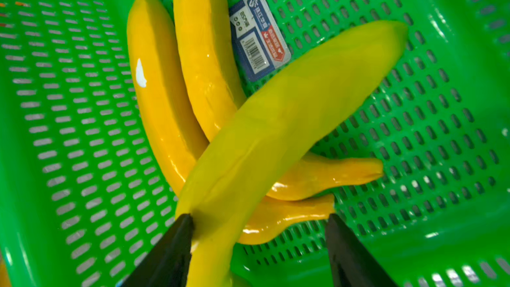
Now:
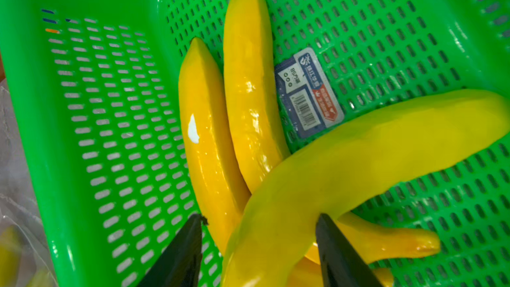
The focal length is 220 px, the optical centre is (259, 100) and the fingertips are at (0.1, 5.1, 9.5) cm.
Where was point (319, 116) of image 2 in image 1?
[268, 58]
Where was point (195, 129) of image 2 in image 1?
[142, 73]
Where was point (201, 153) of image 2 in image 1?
[149, 97]
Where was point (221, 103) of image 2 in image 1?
[171, 49]
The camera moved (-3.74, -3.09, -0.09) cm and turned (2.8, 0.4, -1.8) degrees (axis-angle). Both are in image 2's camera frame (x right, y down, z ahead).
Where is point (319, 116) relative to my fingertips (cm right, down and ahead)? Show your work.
Same point in image 1: (268, 58)
Lens distortion: small
With the camera's turn undone = (268, 58) rotated by (-2.8, -0.4, 1.8) degrees = (268, 69)
Shift in x = 268 - 319 = -51 px
Pixels from centre = 268 - 259 = 9 px
Depth = (focal length · move right - pixels from centre · move ahead) / shift = (220 · (-3.74) - 9 · (-0.09)) / (-51) = (-822.8 - (-0.81)) / (-51) = -821.99 / (-51) = 16.1 cm
Right of the camera = (x - centre x) · depth / focal length = (319 - 259) · 16.1 / 220 = 4.4 cm
Down from the camera = (y - centre y) · depth / focal length = (116 - 100) · 16.1 / 220 = 1.2 cm
Offset = (right, down, depth) - fingertips = (4.4, 1.2, 16.1) - (0.1, 5.1, 9.5) = (4.3, -3.9, 6.6) cm
Between the fingers? no
